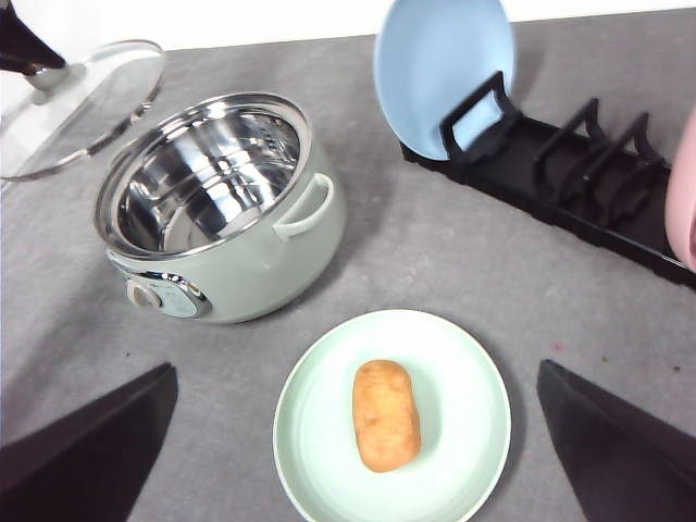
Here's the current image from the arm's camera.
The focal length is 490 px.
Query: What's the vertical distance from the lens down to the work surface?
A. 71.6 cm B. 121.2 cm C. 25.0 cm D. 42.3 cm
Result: D
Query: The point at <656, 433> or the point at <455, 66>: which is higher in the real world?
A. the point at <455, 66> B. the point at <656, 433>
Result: B
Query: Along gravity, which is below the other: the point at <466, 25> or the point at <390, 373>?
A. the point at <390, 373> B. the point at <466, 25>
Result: A
